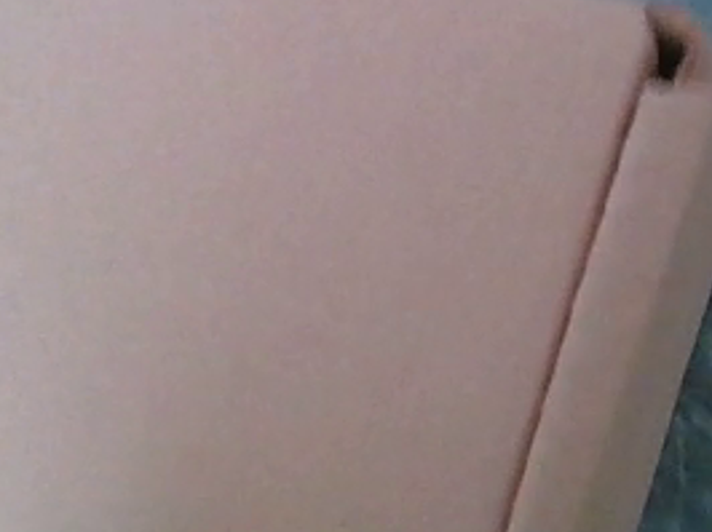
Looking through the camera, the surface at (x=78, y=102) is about 10.9cm away.
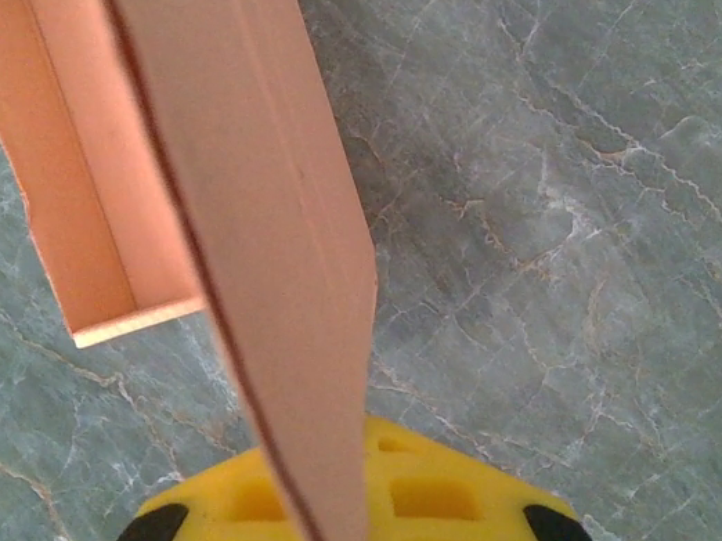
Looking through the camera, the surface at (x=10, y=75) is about 18.3cm away.
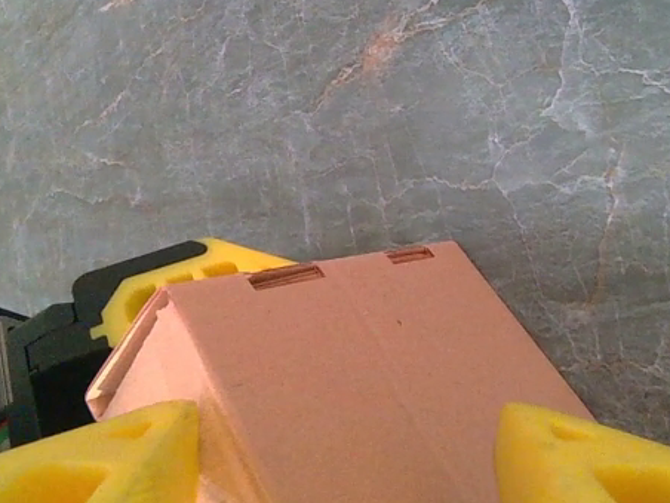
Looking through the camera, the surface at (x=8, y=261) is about 40.2cm away.
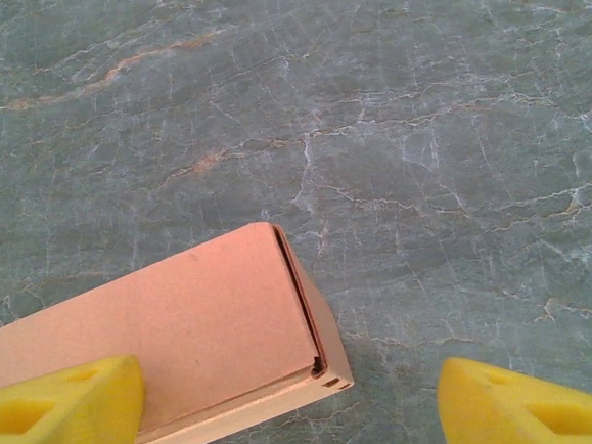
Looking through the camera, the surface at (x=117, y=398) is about 8.1cm away.
